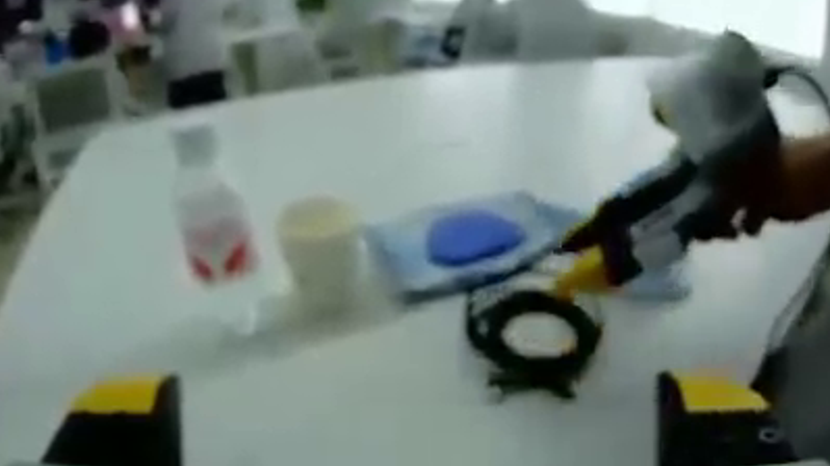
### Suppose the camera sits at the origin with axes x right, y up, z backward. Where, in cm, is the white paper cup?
(-7.3, -2.6, -34.5)

